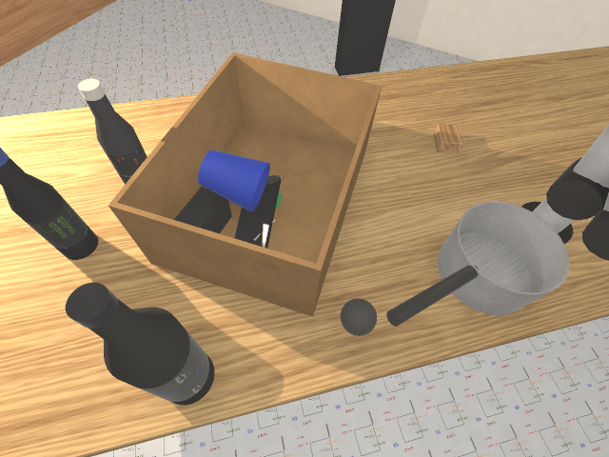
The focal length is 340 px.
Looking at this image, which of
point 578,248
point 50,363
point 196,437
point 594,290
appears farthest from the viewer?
point 196,437

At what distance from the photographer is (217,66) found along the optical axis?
249.6cm

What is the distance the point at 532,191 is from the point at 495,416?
1.01 meters

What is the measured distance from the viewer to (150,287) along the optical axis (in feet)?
1.90

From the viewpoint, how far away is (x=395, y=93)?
0.90 metres

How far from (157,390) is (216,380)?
0.464 feet

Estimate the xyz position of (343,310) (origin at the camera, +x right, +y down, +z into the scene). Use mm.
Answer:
(59, 127, 526)

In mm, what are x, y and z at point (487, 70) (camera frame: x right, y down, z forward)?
(521, -448, 970)

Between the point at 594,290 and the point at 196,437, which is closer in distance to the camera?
the point at 594,290

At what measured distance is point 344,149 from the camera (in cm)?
77.1

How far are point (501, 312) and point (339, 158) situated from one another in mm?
431

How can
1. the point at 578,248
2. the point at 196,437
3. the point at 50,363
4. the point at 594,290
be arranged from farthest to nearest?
the point at 196,437 → the point at 578,248 → the point at 594,290 → the point at 50,363

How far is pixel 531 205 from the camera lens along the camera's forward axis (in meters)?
0.66

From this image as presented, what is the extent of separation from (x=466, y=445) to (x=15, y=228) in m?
1.51

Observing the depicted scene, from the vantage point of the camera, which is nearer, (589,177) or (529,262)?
(589,177)

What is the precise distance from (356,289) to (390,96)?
1.828 feet

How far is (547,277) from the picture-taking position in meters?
0.56

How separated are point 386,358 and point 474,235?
0.30 metres

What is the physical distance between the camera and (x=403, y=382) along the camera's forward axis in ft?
4.46

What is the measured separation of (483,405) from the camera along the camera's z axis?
132.6 centimetres

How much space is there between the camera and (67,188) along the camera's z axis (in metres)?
0.69

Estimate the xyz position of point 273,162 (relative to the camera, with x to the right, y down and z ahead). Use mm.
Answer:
(-67, -144, 742)
